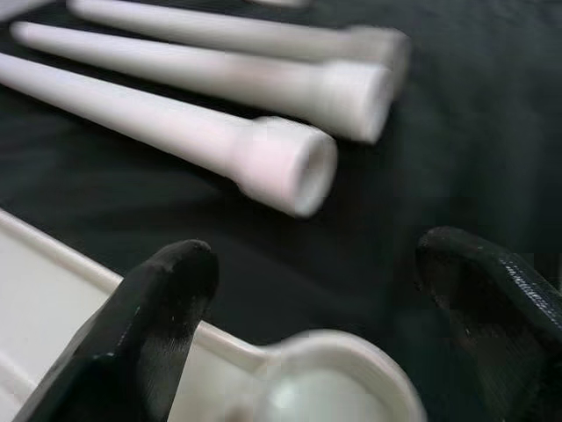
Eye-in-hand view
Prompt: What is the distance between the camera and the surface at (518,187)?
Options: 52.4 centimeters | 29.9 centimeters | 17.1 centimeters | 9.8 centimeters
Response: 17.1 centimeters

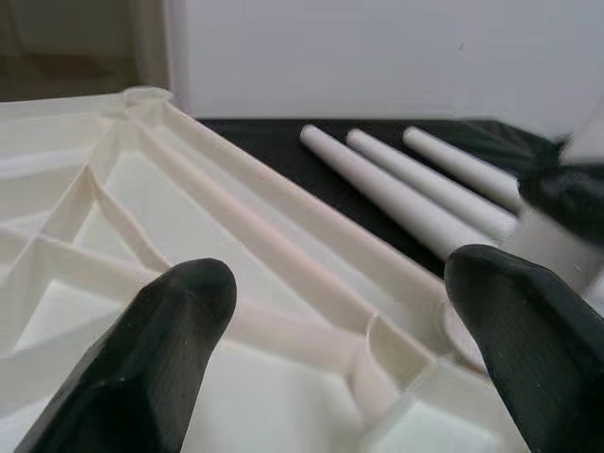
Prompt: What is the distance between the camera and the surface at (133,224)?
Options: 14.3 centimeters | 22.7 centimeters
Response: 22.7 centimeters

